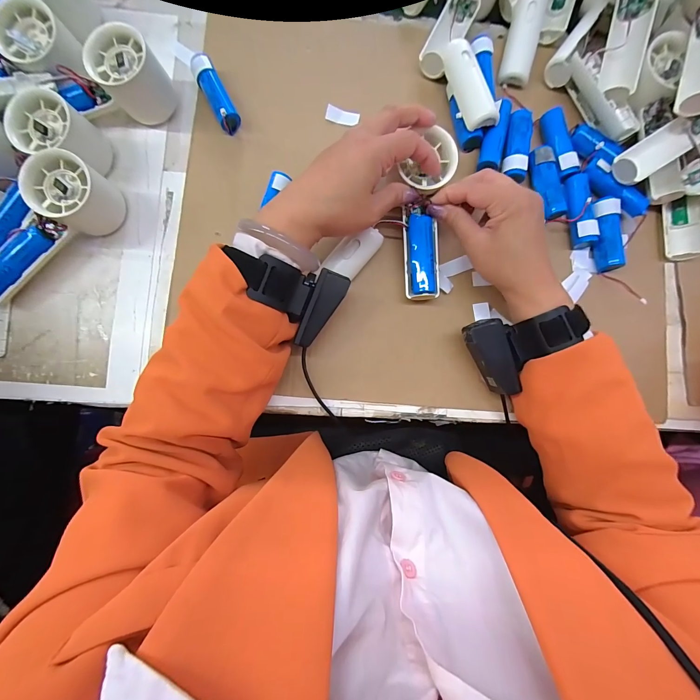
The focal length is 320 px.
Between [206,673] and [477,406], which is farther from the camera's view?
[477,406]

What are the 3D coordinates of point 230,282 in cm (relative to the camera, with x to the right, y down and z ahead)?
(-8.5, -4.8, 23.1)

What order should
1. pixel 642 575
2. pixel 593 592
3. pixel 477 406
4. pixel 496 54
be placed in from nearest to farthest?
pixel 593 592 < pixel 642 575 < pixel 477 406 < pixel 496 54

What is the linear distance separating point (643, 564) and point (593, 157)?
1.200ft

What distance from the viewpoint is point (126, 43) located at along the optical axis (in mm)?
295

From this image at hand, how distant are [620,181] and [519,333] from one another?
199 mm

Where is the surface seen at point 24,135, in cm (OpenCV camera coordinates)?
(-28.6, -18.8, 28.4)

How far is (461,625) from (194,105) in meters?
0.50

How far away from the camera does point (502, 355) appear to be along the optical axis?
0.941 ft

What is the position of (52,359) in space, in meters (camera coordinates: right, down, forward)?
(-0.282, 0.009, 0.306)

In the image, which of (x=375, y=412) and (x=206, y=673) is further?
(x=375, y=412)

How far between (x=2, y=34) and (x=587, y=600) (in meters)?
0.62

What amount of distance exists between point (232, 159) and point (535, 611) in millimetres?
435

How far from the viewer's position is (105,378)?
0.31 m

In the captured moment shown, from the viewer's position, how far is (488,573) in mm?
215

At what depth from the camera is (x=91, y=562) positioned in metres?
0.17

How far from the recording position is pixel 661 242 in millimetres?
340

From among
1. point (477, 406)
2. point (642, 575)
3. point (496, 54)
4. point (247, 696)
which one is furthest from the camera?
point (496, 54)

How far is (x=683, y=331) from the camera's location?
0.34 metres

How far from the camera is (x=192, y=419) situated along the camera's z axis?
234 mm

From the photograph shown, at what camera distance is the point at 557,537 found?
0.739 ft

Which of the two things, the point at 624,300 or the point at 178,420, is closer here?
the point at 178,420

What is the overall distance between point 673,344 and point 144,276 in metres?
0.55
